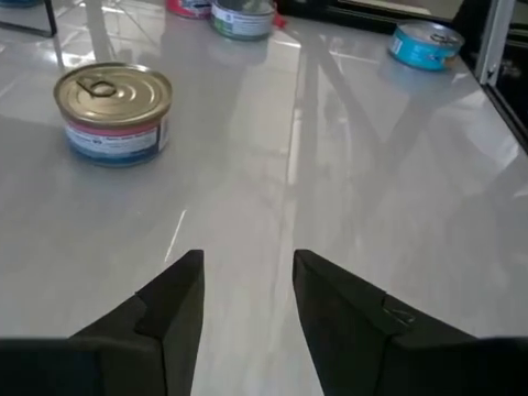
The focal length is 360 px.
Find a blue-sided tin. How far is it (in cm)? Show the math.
Pixel: (426, 43)
Edge pixels: (394, 33), (456, 56)
Apparent span = √((456 − 394)² + (56 − 33)²) = 66 px
Physical span ≈ 8.3 cm
Distance = focal length × physical span / apparent span = 360 × 8.3 / 66 = 45.3 cm
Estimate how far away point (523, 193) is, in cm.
31.3
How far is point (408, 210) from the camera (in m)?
0.282
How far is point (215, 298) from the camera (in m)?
0.211
